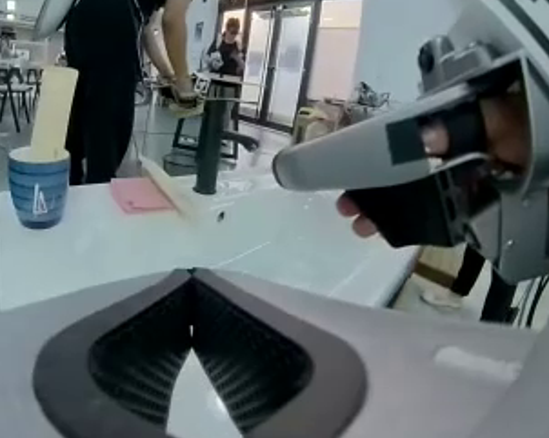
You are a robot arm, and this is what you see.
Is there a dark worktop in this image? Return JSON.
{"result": false}
Give a pixel on the cup, and its distance along the optical axis in cm. Return JSON.
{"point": [39, 189], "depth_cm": 23.6}
